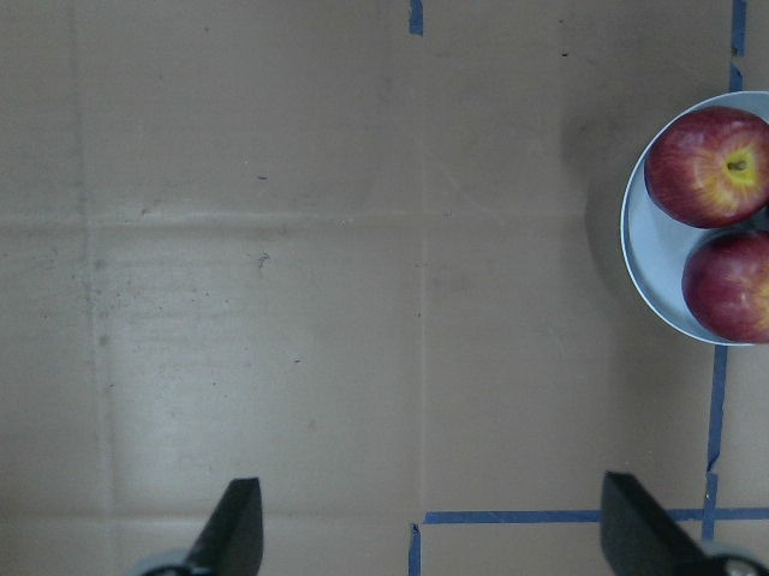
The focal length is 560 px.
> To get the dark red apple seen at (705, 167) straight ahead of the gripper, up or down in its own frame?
Up
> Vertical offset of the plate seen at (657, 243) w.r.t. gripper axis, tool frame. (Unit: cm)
Up by 6.6cm
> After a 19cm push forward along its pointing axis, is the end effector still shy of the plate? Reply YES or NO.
YES
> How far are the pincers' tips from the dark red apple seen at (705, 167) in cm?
29.9cm
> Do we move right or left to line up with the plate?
Right
